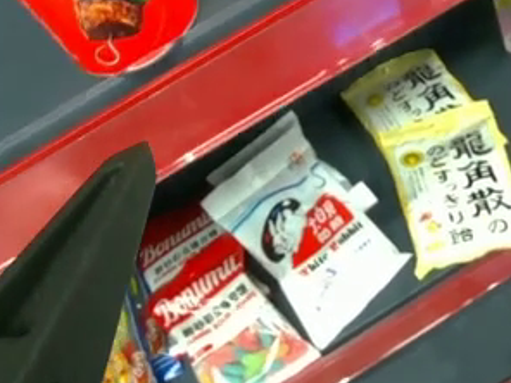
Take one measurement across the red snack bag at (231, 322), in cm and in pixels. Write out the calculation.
Actual size ≈ 10.3 cm
Endpoints: (186, 356), (266, 298)
Size in the image = √((266 − 186)² + (356 − 298)²) = 99 px
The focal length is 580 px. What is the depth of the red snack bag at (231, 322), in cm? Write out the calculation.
Depth = focal length × actual size ÷ size in the image = 580 × 10.3 ÷ 99 = 60.3 cm
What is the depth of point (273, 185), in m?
0.66
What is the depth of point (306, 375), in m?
0.60
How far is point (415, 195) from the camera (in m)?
0.64
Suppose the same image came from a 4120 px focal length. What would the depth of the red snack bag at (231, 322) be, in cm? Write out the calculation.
Depth = focal length × actual size ÷ size in the image = 4120 × 10.3 ÷ 99 = 428.6 cm
